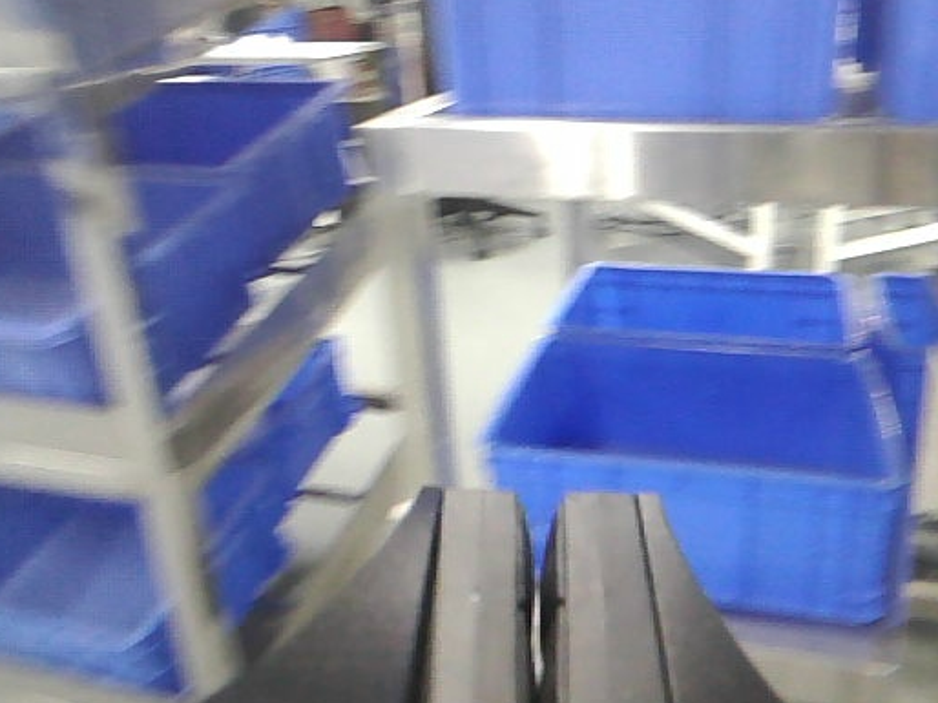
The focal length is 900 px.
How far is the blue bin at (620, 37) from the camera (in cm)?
71.4
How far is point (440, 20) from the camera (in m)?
0.762
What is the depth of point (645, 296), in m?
1.377
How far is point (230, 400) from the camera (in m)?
0.990
